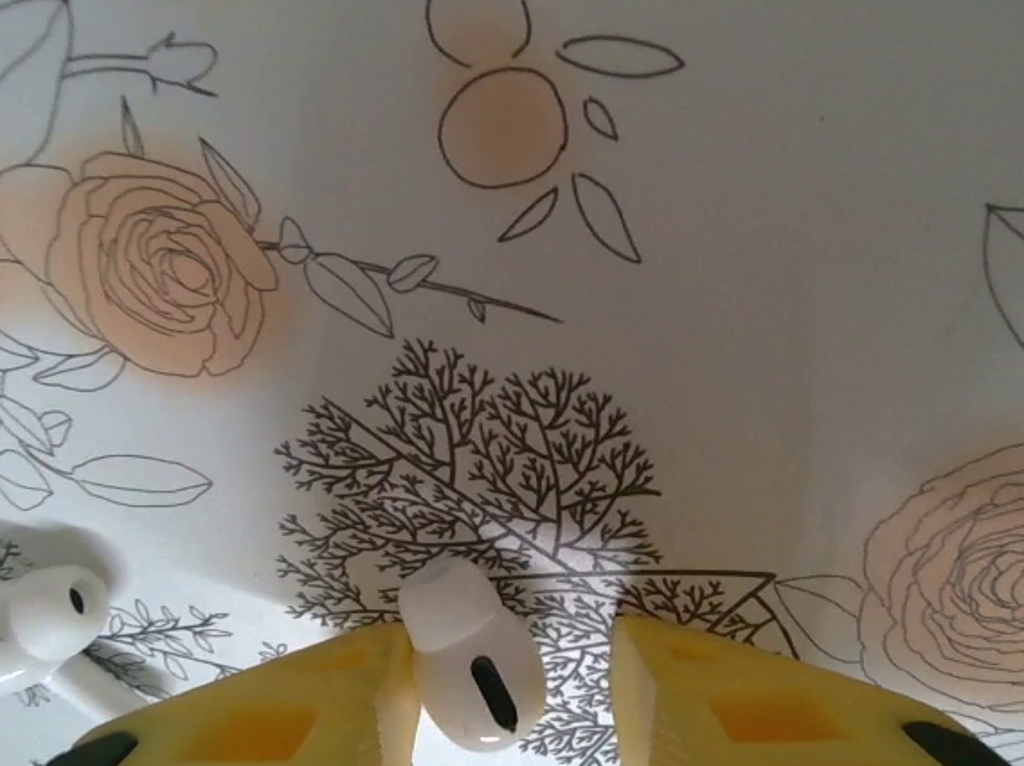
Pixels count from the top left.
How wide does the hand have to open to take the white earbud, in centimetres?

1.4 cm

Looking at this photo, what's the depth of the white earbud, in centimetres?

8.1 cm

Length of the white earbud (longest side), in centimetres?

2.2 cm

